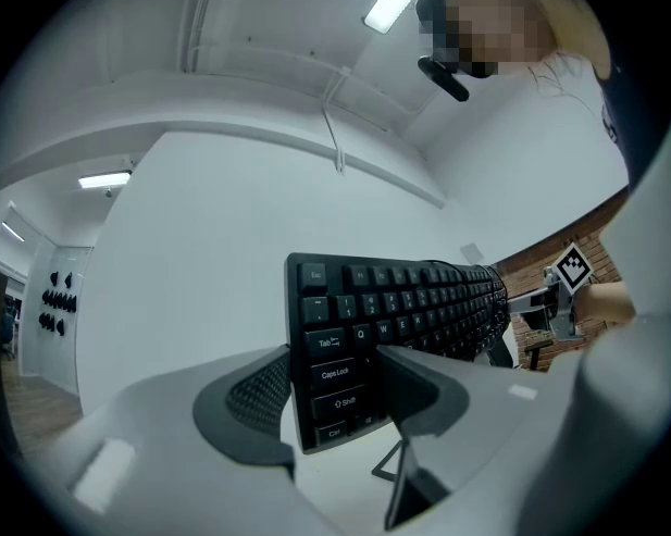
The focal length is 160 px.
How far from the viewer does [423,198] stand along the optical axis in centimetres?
137.6

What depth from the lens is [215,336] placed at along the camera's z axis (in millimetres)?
366

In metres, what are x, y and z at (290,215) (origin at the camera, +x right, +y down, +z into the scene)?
(-0.176, -0.206, 0.618)

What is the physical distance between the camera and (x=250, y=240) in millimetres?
509

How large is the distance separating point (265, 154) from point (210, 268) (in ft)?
2.027

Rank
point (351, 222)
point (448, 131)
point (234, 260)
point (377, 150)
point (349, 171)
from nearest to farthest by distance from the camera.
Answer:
point (234, 260), point (351, 222), point (349, 171), point (377, 150), point (448, 131)

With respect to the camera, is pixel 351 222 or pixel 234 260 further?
pixel 351 222

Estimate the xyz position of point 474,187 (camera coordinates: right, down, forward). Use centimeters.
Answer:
(150.0, -87.2, 134.9)

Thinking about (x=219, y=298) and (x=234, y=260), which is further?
(x=234, y=260)

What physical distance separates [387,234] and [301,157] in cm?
63.7

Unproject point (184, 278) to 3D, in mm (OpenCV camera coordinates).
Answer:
(-432, 31, 372)

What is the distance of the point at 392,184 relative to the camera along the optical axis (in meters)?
1.154

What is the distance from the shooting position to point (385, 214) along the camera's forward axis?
0.929 m

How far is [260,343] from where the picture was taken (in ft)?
1.363

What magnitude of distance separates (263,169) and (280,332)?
0.685 metres

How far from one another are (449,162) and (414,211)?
1271mm

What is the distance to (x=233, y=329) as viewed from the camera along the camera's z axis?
1.295ft

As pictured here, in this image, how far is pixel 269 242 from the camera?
53.7cm

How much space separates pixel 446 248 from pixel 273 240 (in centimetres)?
131.8

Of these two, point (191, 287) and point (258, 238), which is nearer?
point (191, 287)

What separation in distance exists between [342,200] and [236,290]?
2.073ft

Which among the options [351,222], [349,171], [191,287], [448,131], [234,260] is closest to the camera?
[191,287]

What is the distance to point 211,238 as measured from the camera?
1.469 ft
